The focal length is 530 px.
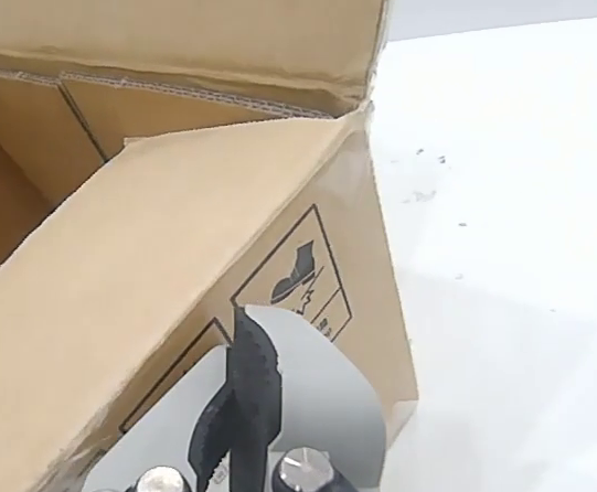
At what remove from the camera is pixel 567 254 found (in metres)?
0.286

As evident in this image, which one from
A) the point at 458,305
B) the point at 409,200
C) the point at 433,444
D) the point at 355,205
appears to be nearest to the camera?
the point at 355,205

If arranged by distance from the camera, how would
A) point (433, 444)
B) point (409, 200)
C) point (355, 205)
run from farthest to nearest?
point (409, 200), point (433, 444), point (355, 205)

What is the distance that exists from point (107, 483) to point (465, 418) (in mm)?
193

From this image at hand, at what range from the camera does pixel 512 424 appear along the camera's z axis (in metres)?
0.230

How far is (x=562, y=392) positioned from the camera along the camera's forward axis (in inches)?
9.21

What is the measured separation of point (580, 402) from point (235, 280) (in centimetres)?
17.5

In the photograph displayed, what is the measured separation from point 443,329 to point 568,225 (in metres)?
0.089

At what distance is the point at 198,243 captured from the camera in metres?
0.144

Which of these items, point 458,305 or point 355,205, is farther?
point 458,305

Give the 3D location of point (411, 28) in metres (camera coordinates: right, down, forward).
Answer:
(0.347, -0.695, 1.922)

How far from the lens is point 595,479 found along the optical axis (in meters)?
0.203

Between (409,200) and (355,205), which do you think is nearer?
(355,205)

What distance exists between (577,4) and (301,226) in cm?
181.9

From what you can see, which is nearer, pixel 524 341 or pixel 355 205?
pixel 355 205

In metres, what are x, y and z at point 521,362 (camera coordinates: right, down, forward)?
(0.101, 0.055, 0.250)

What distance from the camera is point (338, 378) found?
8.5 cm

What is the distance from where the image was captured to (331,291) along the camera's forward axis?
0.167 m

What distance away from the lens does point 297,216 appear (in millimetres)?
146

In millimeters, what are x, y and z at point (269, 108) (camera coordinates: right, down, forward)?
(-11, -40, 170)

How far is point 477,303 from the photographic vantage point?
283 millimetres

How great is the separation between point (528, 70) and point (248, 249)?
0.346m

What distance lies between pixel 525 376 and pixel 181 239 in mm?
178
